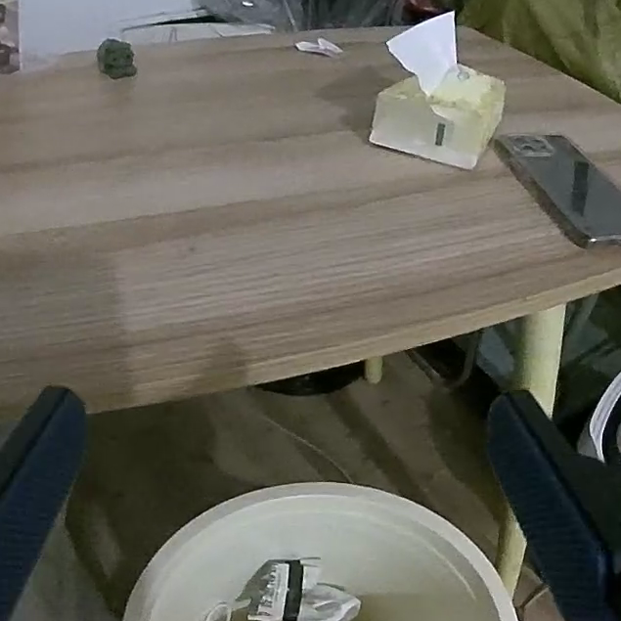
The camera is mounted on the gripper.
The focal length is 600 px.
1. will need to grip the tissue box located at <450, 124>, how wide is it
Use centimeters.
Looks like 9.8 centimeters.
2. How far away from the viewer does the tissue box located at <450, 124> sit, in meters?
The depth is 0.450 meters.
